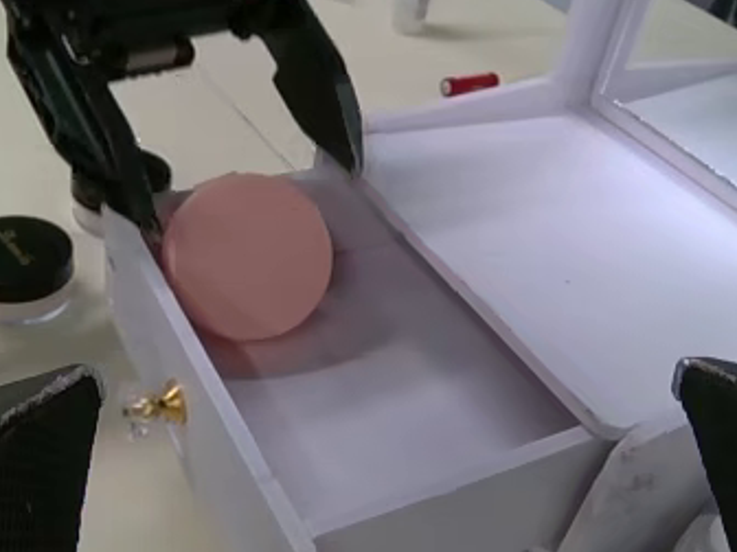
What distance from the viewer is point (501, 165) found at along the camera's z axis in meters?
0.332

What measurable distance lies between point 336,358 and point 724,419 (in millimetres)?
203

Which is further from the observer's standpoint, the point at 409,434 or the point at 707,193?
the point at 707,193

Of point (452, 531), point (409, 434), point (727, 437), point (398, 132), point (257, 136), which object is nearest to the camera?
point (727, 437)

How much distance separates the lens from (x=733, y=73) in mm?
438

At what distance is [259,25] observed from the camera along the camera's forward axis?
0.306 m

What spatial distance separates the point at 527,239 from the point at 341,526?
137mm

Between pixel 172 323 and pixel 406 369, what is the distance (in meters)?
0.090

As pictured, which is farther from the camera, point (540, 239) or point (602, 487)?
point (540, 239)

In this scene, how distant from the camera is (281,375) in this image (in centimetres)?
28.0

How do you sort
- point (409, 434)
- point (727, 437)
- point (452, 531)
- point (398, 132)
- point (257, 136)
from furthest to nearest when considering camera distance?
point (257, 136)
point (398, 132)
point (409, 434)
point (452, 531)
point (727, 437)

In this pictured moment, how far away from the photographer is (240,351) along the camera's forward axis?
28.4 centimetres

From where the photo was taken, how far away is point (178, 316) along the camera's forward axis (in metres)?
0.240

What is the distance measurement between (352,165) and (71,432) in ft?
0.715

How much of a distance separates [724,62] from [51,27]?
325 millimetres

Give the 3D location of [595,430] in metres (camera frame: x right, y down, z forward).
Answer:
(0.059, 0.040, 0.228)

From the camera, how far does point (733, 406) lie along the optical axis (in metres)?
0.094

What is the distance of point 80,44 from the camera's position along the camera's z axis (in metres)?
0.265

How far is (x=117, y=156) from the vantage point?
0.840ft

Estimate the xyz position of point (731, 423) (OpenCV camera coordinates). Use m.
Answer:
(0.039, 0.016, 0.094)

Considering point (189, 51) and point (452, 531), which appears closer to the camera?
point (452, 531)

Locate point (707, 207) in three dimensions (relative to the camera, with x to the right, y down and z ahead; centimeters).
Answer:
(12.8, -2.6, 33.6)

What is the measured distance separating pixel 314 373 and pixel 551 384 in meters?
0.082
